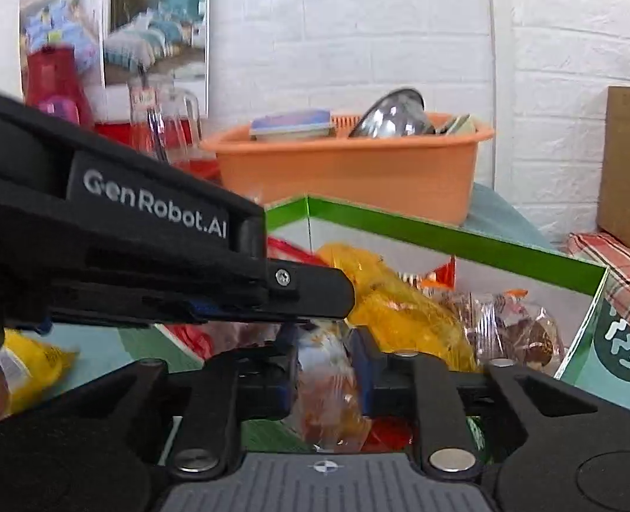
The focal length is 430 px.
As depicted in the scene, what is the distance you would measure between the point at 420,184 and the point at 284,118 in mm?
206

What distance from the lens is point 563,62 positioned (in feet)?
1.885

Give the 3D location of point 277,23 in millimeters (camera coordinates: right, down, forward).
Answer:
(-59, -351, 601)

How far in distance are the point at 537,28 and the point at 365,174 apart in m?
0.431

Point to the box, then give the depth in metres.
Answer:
(443, 238), 0.315 metres

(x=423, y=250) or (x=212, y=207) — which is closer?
(x=212, y=207)

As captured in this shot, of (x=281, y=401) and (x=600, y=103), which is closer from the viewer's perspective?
(x=281, y=401)

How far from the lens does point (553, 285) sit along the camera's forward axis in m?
0.259

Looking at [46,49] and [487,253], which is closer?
[487,253]

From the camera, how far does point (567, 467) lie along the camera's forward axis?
0.164 ft

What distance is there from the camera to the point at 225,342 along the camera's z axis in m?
0.202

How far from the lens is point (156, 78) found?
587 millimetres

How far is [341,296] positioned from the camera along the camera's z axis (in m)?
0.134

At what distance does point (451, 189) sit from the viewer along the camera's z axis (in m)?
0.434

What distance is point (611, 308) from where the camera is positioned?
0.294 metres

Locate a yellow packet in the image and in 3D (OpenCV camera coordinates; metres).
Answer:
(30,362), at (-0.190, 0.074, 0.244)

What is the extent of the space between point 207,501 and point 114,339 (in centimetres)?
31.1

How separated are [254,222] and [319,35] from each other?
0.604 meters

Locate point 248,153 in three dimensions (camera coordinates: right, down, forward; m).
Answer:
(-0.067, -0.102, 0.429)
